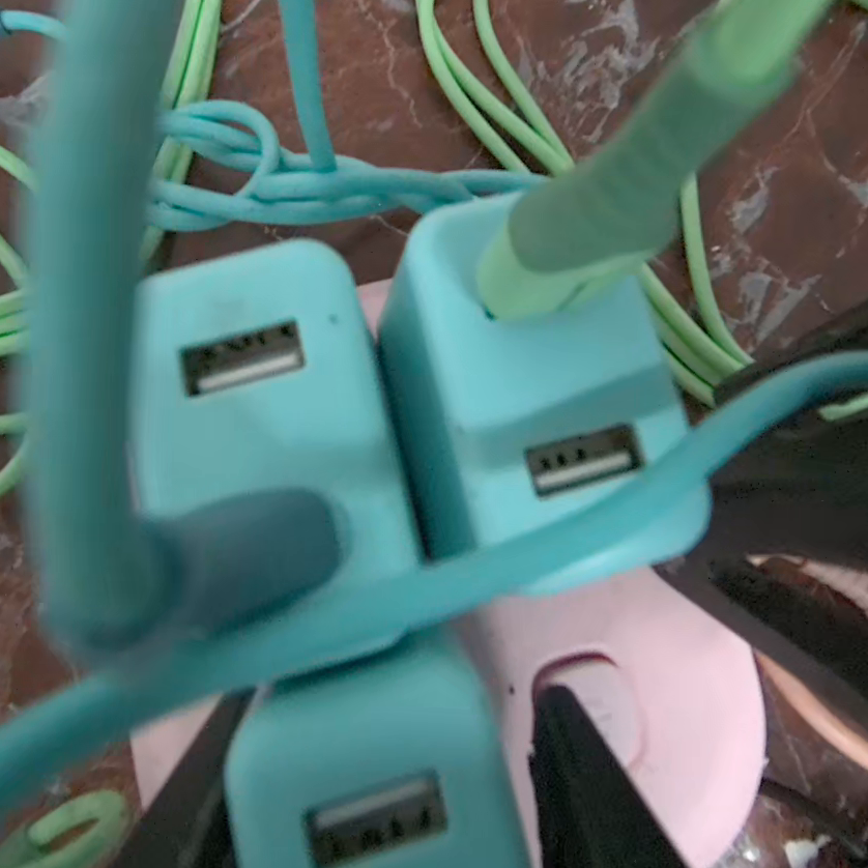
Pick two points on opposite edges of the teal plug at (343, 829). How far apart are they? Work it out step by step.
Actual size ≈ 2.5 cm
Opposite edges: (237, 855), (510, 789)
Apparent size = √((510 − 237)² + (855 − 789)²) = 281 px
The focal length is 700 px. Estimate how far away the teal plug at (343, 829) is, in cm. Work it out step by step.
Distance = focal length × actual size ÷ apparent size = 700 × 2.5 ÷ 281 = 6.2 cm
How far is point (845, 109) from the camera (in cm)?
17.1
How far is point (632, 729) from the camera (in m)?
0.108
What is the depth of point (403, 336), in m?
0.080
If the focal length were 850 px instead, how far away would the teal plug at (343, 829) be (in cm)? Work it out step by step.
Distance = focal length × actual size ÷ apparent size = 850 × 2.5 ÷ 281 = 7.6 cm
